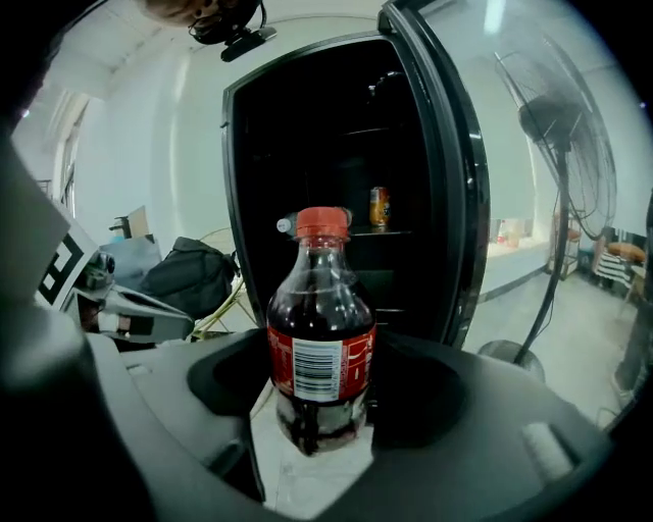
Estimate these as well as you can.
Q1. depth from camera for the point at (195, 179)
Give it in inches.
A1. The depth is 31.1 in.

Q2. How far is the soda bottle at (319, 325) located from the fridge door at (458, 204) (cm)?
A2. Close to 18.2 cm.

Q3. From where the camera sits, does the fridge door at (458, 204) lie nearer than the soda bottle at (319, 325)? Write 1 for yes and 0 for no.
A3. 0

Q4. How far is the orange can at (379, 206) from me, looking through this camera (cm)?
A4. Roughly 41.3 cm.

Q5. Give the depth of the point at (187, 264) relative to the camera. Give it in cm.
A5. About 46.4 cm.

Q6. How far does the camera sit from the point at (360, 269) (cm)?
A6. Estimated at 50.9 cm.

